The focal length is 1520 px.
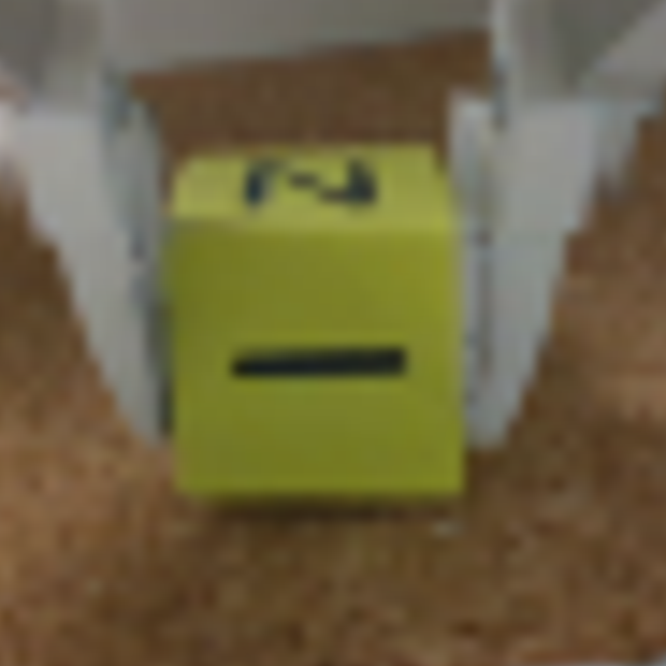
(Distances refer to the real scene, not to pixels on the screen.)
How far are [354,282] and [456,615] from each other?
0.039 meters

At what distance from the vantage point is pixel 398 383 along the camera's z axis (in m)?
0.170

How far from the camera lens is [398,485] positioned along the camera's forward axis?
0.173 metres

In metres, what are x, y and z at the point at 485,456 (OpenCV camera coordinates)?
(0.018, 0.014, 0.177)

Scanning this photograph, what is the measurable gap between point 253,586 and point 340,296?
33 millimetres

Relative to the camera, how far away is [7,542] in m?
0.172

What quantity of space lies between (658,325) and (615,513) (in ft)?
0.162

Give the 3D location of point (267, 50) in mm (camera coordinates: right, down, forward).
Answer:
(-17, -76, 410)

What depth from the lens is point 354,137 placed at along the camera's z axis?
0.334 meters

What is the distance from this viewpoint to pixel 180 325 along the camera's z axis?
17.0cm

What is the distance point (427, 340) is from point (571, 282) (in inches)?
2.40

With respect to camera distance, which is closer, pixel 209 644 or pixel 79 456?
pixel 209 644

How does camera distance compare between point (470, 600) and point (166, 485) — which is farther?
point (166, 485)

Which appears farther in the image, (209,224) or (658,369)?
(658,369)

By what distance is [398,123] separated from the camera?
0.340m

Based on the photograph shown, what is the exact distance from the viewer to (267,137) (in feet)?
1.120

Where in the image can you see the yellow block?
(311, 354)

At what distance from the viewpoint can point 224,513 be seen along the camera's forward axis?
17.4 centimetres
